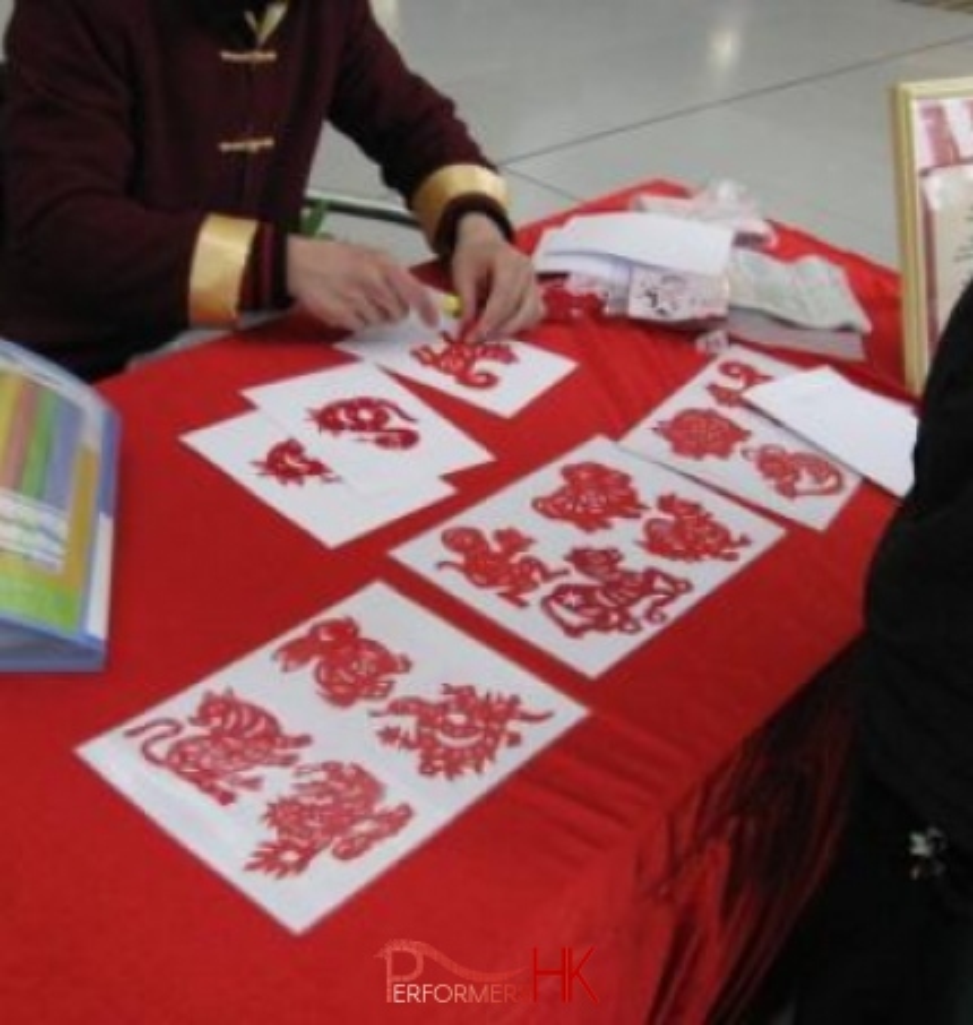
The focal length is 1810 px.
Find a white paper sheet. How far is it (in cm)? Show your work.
Location: (333, 752)
Endpoints: (139, 806), (550, 688)
Size in pixels = sqrt((550 - 139)^2 + (806 - 688)^2) = 428 px
Actual size: about 29.0 cm
Distance = focal length * actual size / size in pixels = 1810 * 29.0 / 428 = 122.6 cm
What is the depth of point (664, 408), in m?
1.633
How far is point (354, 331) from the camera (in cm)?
169.8
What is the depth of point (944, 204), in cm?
170.0
